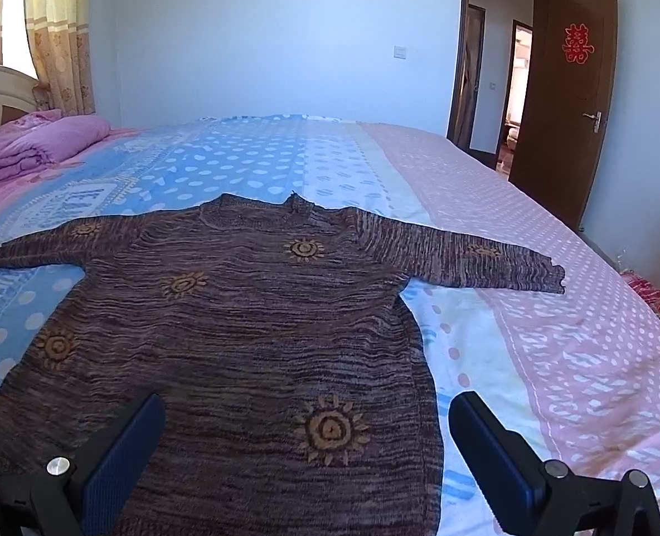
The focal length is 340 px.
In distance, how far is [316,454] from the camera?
21.4 centimetres

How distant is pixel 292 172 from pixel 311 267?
1.228 feet

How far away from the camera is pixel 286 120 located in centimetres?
137.8

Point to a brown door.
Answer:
(564, 94)

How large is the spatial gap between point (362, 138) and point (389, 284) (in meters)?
0.870

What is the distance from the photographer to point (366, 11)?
1.862 meters

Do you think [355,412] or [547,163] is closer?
[355,412]

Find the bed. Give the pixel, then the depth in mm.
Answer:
(553, 357), 298 mm

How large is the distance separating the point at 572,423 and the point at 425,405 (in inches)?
6.13

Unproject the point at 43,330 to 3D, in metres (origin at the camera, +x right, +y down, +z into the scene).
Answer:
(-0.292, 0.058, 0.254)

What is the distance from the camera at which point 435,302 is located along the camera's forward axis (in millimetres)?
363

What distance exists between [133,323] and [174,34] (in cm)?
246.2

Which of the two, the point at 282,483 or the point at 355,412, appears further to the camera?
the point at 355,412

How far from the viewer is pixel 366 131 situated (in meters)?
1.229

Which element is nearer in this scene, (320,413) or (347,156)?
(320,413)

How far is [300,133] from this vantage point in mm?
1104

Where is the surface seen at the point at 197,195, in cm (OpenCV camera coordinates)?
(-24.5, -14.0, 59.8)

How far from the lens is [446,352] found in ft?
0.982

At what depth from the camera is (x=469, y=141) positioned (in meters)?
3.871
